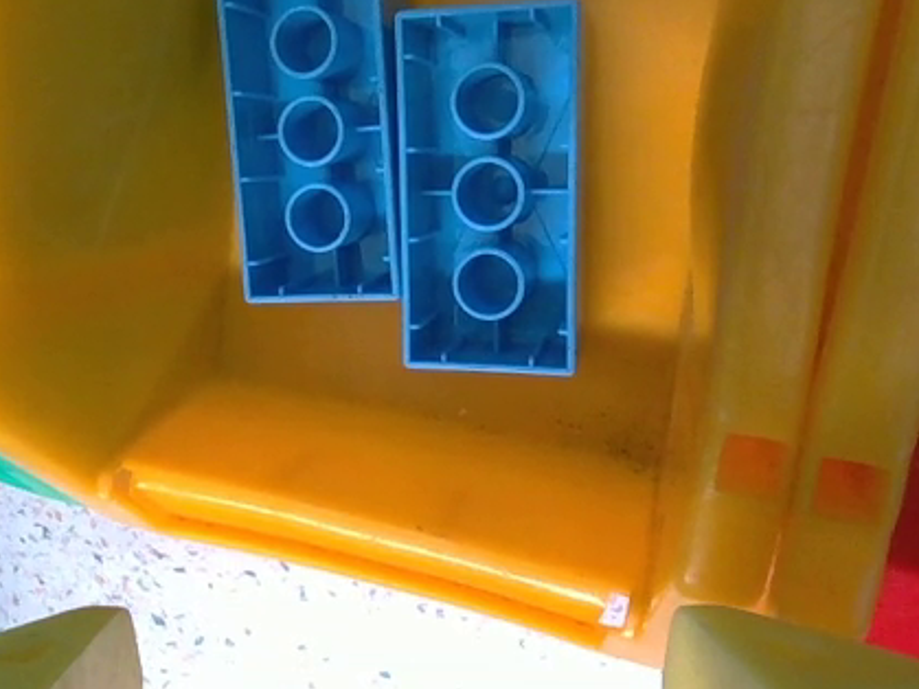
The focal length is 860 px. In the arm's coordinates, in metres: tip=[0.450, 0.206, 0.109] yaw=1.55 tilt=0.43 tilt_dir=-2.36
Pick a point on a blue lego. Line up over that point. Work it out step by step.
Blue lego: pixel (303, 14)
Where the gripper would land: (537, 426)
Error right in the picture: about -0.040 m
Error up in the picture: about 0.080 m
Picture right, in the arm's axes = (cos(yaw), sin(yaw)) = (cos(1.55), sin(1.55)) = (0.021, 1.000)
Picture up, in the arm's axes = (-sin(yaw), cos(yaw)) = (-1.000, 0.021)
Move = error right * picture right + error up * picture up = -0.040 * (0.021, 1.000) + 0.080 * (-1.000, 0.021) = (-0.081, -0.038) m
Goal = tip + move = (0.450, 0.206) + (-0.081, -0.038) = (0.369, 0.168) m
Length of the move = sqrt((-0.081)^2 + (-0.038)^2) = 0.089 m
Already lined up (within 0.02 m)? 0.089 >= 0.02, so no
